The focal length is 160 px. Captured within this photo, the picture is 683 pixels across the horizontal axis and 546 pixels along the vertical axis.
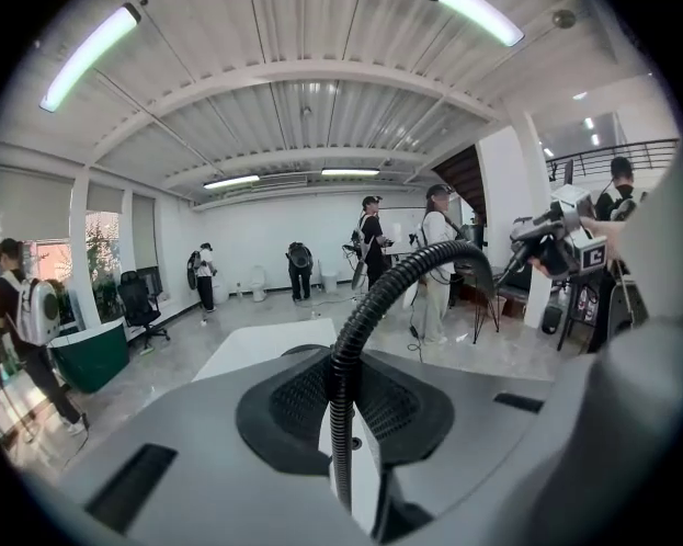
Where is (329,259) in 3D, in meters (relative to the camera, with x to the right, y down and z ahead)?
(-0.328, -0.376, 4.480)

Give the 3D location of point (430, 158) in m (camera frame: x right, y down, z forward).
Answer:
(1.822, -2.333, 2.742)

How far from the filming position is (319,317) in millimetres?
2215

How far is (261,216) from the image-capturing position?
395.6 centimetres

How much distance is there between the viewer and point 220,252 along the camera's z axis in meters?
3.876

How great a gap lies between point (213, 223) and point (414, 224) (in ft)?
16.380

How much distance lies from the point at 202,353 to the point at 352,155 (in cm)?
392.4

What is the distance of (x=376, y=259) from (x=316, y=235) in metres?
2.522

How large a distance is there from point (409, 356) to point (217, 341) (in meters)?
2.516

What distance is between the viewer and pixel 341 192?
4199mm

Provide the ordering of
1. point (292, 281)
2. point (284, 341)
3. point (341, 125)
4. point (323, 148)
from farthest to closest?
point (292, 281) > point (323, 148) > point (341, 125) > point (284, 341)

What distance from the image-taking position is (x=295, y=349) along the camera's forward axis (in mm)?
404

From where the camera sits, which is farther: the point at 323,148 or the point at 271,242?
the point at 271,242

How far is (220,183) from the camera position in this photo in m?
2.573

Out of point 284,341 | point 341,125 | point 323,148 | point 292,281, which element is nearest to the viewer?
point 284,341

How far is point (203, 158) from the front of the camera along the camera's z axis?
1769 mm

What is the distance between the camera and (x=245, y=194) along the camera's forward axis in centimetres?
348.7

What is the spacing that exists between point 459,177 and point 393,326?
11.729ft

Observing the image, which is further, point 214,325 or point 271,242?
point 271,242

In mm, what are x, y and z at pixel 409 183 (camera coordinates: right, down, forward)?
(1846, -2415, 3980)

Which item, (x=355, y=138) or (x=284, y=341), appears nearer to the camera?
(x=284, y=341)

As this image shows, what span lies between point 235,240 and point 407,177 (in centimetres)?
478.9

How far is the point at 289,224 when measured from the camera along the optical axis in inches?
162.66
